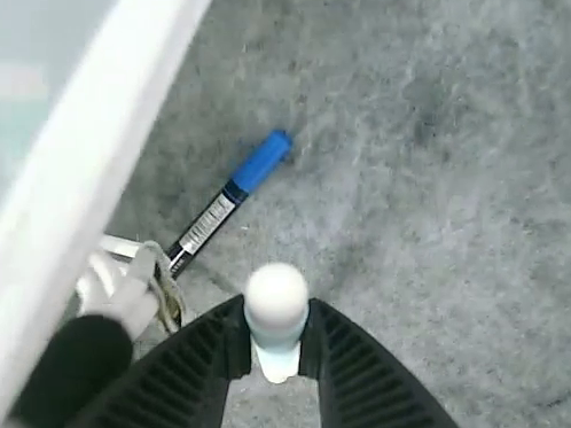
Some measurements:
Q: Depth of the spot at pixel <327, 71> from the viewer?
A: About 19.6 centimetres
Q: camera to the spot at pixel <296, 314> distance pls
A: About 11.7 centimetres
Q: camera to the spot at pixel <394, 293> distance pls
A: About 22.5 centimetres
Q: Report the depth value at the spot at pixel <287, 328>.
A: About 11.8 centimetres
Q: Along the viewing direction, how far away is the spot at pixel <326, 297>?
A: About 22.7 centimetres
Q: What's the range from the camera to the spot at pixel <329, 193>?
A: About 21.1 centimetres
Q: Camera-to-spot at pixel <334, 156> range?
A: About 20.6 centimetres
